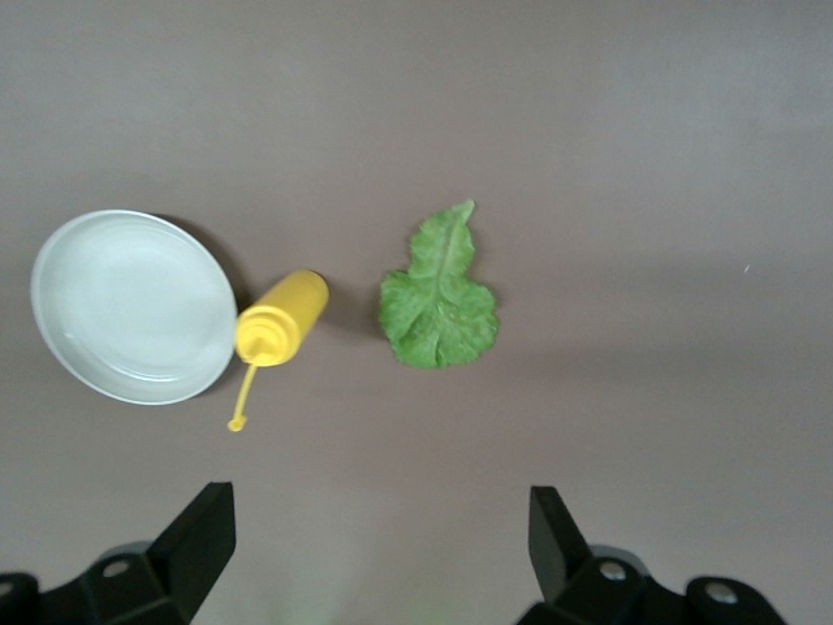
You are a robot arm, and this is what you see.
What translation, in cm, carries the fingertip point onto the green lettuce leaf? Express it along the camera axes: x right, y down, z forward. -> [2.9, -5.6, 33.1]
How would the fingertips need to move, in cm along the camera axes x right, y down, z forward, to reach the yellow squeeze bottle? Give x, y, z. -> [-9.3, -5.2, 19.6]
